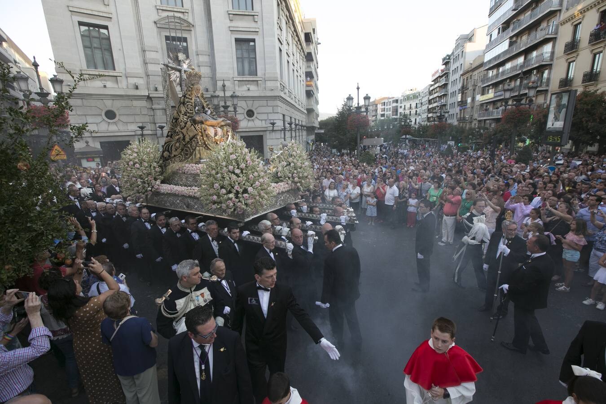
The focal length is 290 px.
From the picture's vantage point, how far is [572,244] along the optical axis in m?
6.41

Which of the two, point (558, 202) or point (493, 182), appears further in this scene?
point (493, 182)

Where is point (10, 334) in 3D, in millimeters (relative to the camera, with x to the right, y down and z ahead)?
(-3288, 1484, 3248)

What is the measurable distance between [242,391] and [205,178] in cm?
492

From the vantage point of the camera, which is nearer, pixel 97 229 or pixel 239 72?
pixel 97 229

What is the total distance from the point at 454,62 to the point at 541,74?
42.5m

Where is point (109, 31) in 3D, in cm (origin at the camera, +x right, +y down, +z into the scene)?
(-1318, -1162, 1969)

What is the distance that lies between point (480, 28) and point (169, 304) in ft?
275

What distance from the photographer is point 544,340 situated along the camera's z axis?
15.1ft

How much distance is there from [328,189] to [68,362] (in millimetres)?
9023

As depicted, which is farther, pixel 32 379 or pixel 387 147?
pixel 387 147

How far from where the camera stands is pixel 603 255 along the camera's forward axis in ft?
18.3

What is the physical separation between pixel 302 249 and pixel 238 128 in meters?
16.6

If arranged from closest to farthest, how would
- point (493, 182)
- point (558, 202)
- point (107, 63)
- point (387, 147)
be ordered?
point (558, 202) → point (493, 182) → point (107, 63) → point (387, 147)

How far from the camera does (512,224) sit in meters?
5.40

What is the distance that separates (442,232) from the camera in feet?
32.2

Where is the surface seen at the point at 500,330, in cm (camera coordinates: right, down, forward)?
(364, 237, 533)

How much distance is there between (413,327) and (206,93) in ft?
72.1

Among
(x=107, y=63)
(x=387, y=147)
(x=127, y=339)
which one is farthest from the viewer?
(x=387, y=147)

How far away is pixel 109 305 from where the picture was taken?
3.04m

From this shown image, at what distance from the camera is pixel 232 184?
6559 mm

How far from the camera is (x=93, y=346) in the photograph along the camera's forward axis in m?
3.52

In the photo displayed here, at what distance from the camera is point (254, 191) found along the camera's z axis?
21.7 ft
